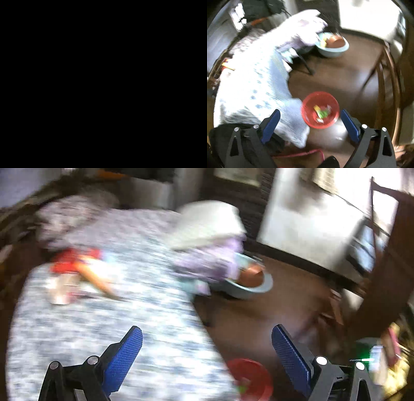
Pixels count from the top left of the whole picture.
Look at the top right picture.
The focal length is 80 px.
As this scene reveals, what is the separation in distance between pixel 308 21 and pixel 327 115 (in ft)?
2.293

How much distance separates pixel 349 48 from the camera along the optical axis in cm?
87.6

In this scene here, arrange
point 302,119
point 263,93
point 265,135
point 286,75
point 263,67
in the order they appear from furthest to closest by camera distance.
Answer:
point 286,75 > point 302,119 > point 263,67 > point 263,93 > point 265,135

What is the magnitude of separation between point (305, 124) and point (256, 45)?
53.1 centimetres

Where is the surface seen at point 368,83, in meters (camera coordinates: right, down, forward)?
(0.544, -0.043, 0.607)

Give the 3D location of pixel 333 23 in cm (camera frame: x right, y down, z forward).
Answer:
(31.1, -88.0, 78.3)

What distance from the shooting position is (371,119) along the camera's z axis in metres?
0.465

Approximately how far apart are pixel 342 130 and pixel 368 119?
0.233 meters

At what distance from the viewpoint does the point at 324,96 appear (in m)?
0.481

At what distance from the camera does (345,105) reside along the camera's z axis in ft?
1.885

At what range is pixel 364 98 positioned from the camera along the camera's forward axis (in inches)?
21.96

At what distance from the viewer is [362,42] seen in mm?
907

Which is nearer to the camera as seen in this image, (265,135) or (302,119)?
(265,135)

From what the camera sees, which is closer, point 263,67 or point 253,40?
point 263,67

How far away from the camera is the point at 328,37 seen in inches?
31.25

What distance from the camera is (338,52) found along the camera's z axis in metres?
0.716

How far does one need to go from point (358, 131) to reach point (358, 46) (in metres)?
1.218
